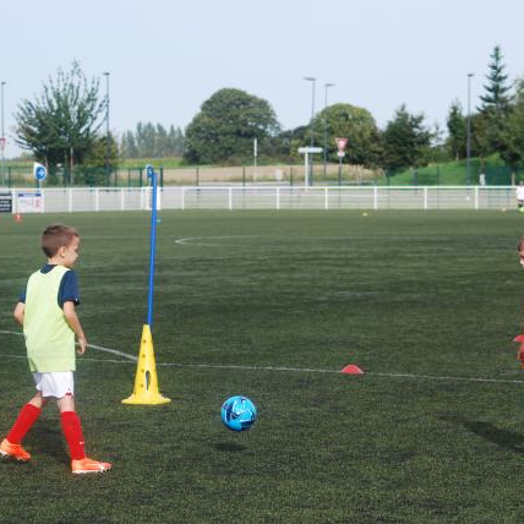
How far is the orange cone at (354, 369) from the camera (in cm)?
1132.0
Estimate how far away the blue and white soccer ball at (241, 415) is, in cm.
817.2
